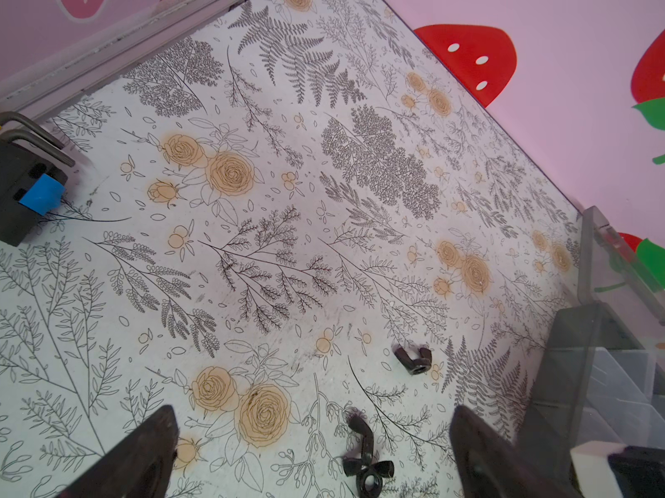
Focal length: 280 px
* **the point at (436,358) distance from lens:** 10.8 inches.
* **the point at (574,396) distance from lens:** 10.7 inches.
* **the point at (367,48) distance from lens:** 14.4 inches.
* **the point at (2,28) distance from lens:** 7.9 inches.
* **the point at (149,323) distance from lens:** 7.3 inches.
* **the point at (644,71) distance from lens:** 14.4 inches.
